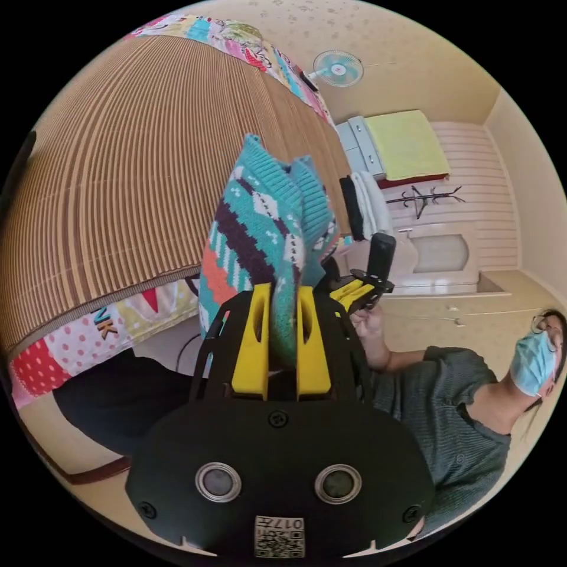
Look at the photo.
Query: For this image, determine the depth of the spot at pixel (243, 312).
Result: ~9.5 cm.
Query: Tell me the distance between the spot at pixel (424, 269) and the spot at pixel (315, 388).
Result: ~334.2 cm.
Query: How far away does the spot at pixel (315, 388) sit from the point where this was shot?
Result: ~6.2 cm.
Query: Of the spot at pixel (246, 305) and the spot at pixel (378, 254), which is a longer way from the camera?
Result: The spot at pixel (378, 254).
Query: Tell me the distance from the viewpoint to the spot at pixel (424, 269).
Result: ~232.3 cm.
